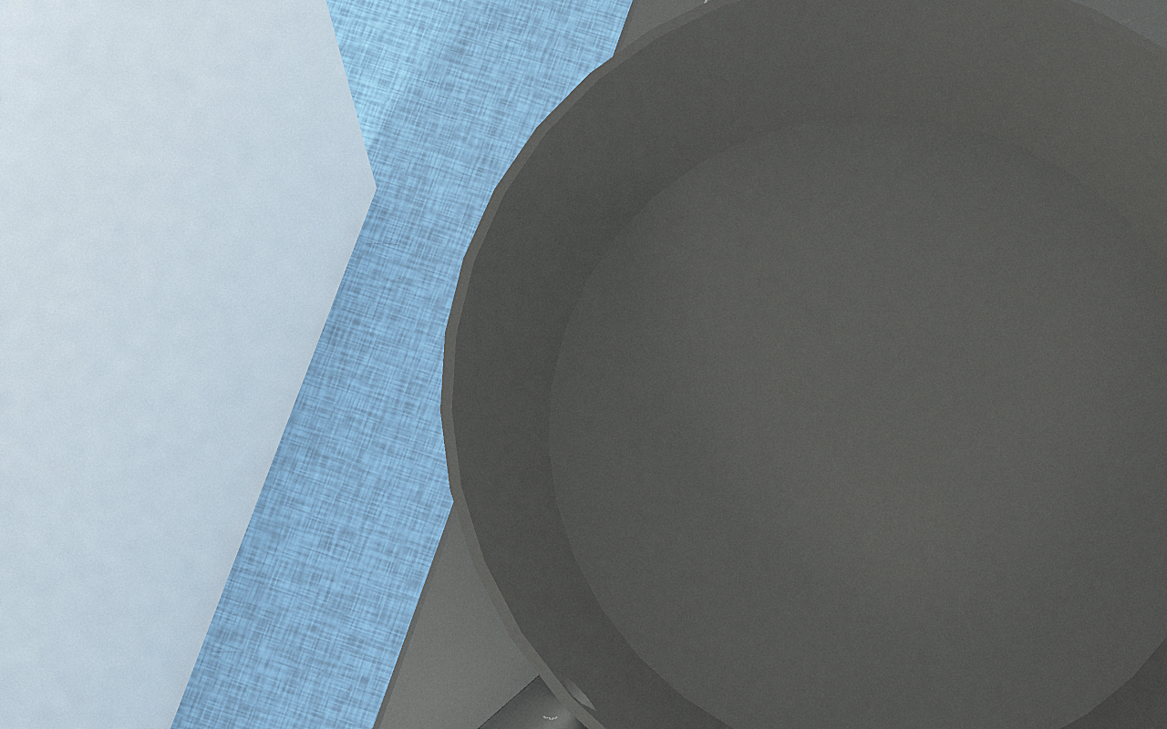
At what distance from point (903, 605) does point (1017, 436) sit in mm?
57

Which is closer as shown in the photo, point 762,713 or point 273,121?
point 762,713

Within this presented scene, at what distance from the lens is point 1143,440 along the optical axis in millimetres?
618

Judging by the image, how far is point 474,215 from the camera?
1465mm

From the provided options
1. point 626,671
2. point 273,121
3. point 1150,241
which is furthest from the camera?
point 273,121

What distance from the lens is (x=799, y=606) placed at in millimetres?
606

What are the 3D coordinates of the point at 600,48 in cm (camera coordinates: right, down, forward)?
(1.1, -21.0, 149.7)

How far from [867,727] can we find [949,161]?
0.163 m

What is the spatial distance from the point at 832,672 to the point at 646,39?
0.177m

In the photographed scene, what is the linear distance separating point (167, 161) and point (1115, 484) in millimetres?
537

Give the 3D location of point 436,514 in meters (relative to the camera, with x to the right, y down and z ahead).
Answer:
(-0.092, 0.094, 1.409)

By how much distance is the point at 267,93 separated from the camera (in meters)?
1.144

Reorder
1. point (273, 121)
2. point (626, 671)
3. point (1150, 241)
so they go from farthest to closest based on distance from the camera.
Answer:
1. point (273, 121)
2. point (1150, 241)
3. point (626, 671)

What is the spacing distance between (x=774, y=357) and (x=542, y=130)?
9.1 centimetres

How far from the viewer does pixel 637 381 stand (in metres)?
0.623

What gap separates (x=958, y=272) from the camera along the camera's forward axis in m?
0.632

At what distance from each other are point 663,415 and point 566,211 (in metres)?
0.062

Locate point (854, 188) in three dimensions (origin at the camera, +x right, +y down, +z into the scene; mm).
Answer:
(77, -50, 639)

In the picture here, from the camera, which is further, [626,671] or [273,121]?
[273,121]

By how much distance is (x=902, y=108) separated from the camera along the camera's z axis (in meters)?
0.643

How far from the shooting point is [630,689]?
58.3 cm

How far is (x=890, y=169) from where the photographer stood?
64.0 cm

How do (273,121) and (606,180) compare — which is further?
(273,121)
